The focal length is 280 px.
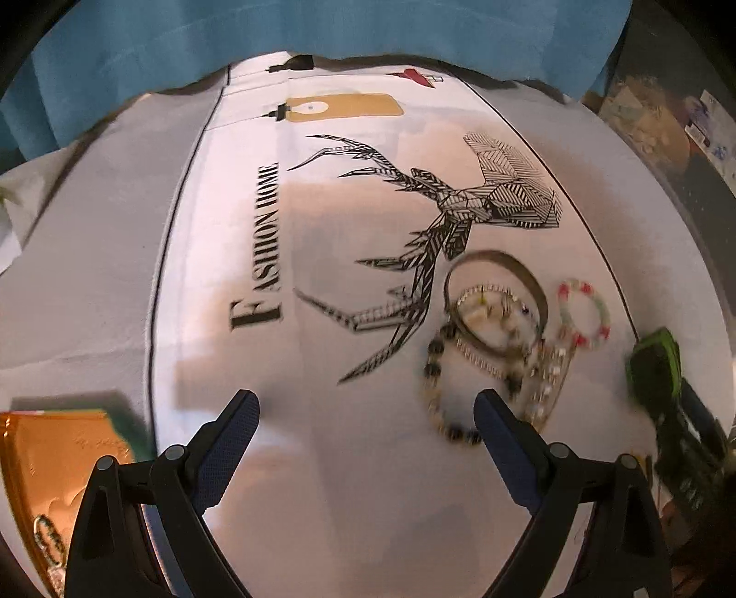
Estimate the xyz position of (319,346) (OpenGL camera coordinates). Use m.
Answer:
(-0.022, -0.016, -0.130)

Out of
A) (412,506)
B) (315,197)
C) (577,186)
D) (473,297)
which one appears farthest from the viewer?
(577,186)

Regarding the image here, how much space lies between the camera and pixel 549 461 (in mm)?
61

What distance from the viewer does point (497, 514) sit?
0.10m

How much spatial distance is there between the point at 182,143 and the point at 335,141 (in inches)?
6.20

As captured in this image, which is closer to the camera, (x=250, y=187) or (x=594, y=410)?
(x=594, y=410)

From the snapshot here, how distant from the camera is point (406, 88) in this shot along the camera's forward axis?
24.8 centimetres

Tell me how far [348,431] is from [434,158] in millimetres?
196

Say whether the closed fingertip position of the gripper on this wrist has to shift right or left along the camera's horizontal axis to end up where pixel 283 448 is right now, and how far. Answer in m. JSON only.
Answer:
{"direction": "left", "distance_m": 0.036}

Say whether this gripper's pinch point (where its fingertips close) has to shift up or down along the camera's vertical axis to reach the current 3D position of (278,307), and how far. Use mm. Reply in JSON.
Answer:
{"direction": "up", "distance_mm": 37}

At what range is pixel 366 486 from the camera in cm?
10.6

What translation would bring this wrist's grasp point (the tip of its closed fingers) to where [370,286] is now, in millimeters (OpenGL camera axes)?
(2, 48, -13)

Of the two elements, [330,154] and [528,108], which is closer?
[330,154]

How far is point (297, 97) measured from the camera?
0.751 feet

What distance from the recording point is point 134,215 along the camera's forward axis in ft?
0.53

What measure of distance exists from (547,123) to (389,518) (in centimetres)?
44.1

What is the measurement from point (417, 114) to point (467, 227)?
0.485 ft

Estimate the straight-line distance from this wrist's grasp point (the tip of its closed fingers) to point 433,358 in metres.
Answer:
0.04

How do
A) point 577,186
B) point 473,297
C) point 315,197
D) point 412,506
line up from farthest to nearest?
point 577,186 > point 315,197 > point 473,297 > point 412,506

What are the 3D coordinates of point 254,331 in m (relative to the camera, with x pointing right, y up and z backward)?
(-0.055, -0.010, -0.131)

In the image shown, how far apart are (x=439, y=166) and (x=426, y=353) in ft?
0.47

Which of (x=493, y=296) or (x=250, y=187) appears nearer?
(x=493, y=296)

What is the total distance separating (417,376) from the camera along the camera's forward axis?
0.417ft

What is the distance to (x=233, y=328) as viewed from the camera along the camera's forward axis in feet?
0.43

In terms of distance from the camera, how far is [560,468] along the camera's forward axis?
56 mm

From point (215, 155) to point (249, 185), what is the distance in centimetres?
6.5

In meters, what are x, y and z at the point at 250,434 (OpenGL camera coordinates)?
(-0.047, -0.050, -0.102)
